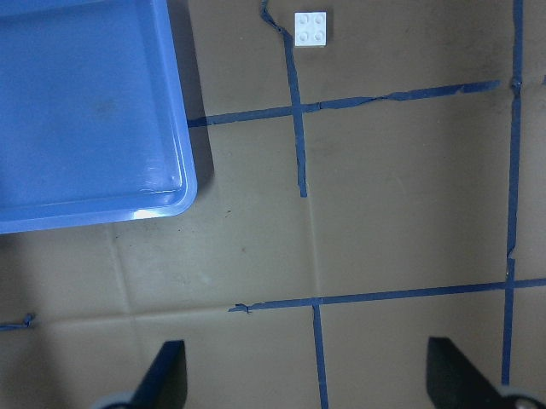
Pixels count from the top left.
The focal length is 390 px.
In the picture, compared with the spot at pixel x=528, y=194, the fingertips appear lower.
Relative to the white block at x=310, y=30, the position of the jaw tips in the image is lower.
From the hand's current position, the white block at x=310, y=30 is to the right.
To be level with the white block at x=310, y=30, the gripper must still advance 26 cm.
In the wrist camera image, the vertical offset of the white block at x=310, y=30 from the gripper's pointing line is 21 cm up.
